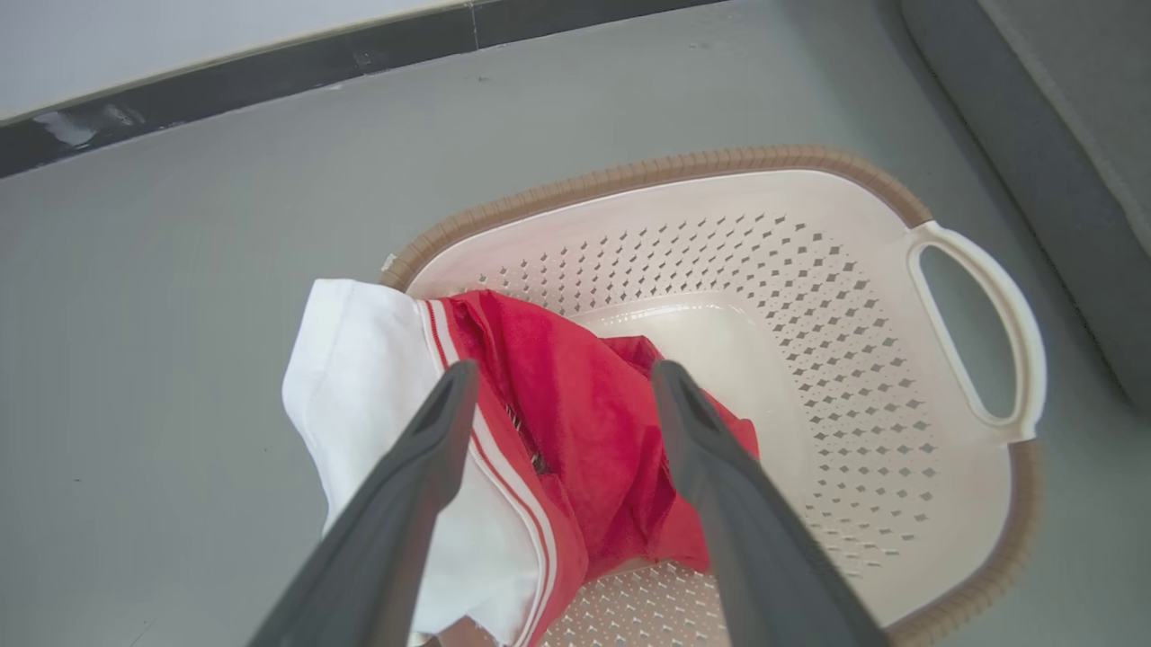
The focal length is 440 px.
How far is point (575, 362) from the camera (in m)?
0.256
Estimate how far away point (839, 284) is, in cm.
27.1
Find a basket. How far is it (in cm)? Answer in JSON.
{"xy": [729, 252], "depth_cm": 30.2}
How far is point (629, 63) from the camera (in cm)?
41.6
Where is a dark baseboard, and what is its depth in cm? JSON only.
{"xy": [262, 77], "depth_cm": 36.3}
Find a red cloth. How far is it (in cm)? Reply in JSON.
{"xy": [569, 378], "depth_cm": 25.4}
